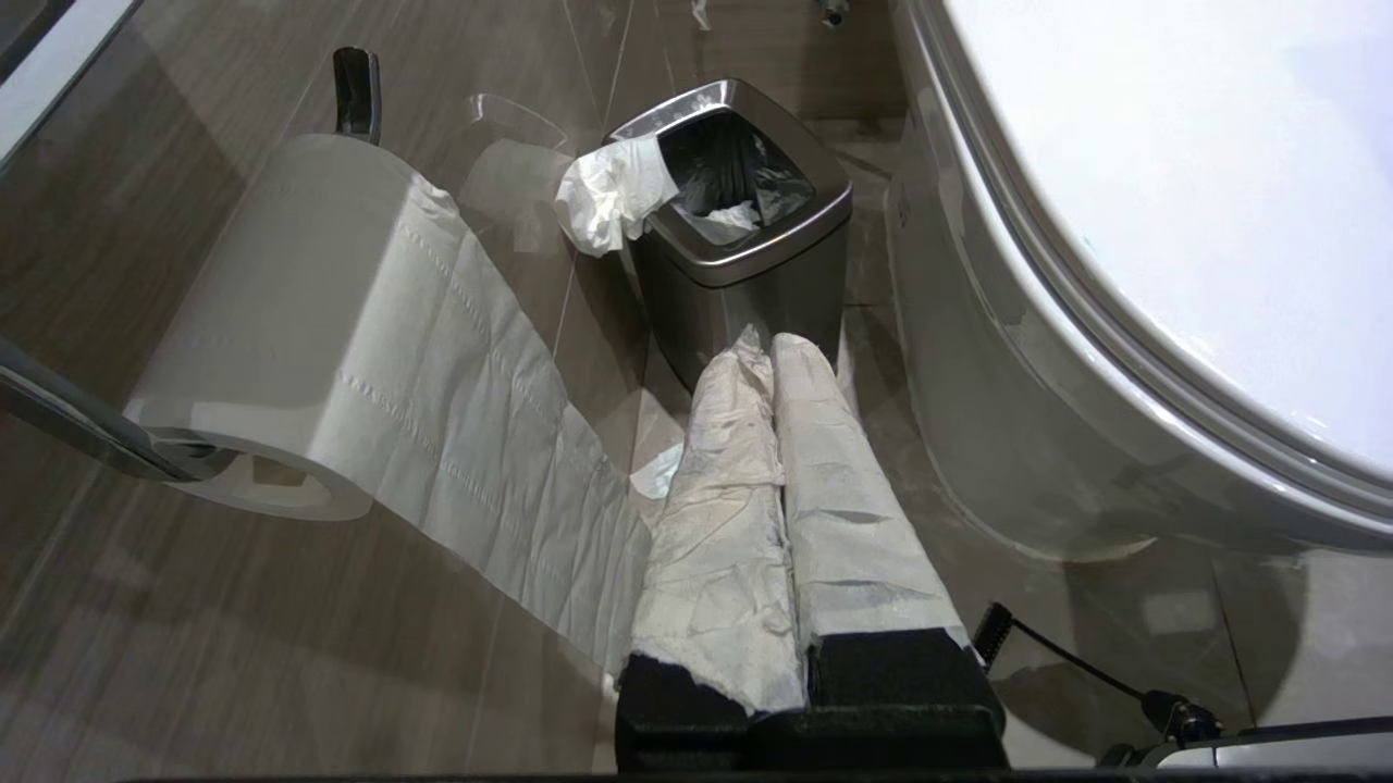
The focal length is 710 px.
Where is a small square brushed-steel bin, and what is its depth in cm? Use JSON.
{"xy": [740, 260], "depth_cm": 59.3}
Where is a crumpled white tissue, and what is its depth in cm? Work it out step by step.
Pixel: (611, 196)
Opposite edges: (557, 220), (669, 174)
Apparent size = sqrt((669 - 557)^2 + (220 - 174)^2) = 121 px
True size: about 10.5 cm
Depth = focal length * true size / apparent size = 710 * 10.5 / 121 = 61.6 cm
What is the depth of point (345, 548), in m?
0.33
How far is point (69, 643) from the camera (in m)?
0.20
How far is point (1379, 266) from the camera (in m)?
0.33
